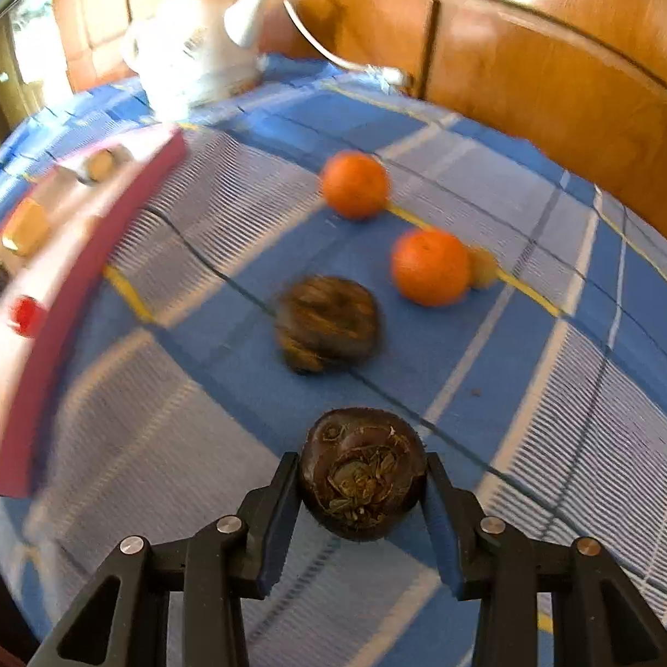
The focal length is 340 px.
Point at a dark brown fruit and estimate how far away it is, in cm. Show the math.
Location: (362, 459)
Edges: (301, 453), (421, 493)
Size in pixels = √((421 - 301)² + (493 - 453)²) = 126 px
Real size ≈ 4.1 cm
Depth = focal length · real size / size in pixels = 340 · 4.1 / 126 = 11.1 cm
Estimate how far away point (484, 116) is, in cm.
28.7
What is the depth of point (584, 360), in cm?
16.4
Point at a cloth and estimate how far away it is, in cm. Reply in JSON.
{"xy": [595, 393], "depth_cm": 15.6}
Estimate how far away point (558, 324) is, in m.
0.172
